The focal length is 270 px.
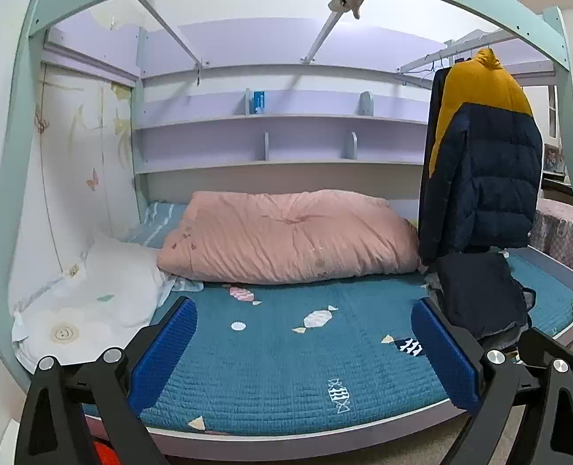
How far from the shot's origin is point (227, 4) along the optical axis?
1.08m

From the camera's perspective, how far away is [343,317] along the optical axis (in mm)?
798

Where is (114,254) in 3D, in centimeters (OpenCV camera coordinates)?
(-65.8, 8.7, 88.5)

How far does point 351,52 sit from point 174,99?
1024 mm

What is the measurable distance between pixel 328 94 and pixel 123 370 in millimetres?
1534

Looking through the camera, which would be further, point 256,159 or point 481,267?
point 256,159

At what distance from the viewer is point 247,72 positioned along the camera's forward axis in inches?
50.04

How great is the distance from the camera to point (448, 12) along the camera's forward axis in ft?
3.82

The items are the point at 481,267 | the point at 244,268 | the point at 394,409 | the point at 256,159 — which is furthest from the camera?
the point at 256,159

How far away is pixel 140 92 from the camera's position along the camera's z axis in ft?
3.96

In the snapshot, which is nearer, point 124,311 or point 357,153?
point 124,311

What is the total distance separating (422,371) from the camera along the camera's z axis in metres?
0.55

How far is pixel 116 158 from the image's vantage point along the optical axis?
1099mm

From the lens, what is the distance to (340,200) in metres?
1.13

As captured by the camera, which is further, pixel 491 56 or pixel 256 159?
pixel 256 159

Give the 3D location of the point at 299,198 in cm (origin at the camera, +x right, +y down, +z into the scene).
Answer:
(5.9, -15.0, 119.8)

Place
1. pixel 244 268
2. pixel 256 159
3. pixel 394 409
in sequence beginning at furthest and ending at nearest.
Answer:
pixel 256 159, pixel 244 268, pixel 394 409

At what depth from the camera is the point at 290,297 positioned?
91.1 cm

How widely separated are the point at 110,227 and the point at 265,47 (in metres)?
1.20

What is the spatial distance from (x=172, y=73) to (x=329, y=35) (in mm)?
901

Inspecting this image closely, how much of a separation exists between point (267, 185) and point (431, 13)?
5.373 feet

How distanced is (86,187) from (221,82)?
2.876 ft

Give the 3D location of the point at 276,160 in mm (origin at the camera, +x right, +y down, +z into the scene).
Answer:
(-53, -368, 1353)
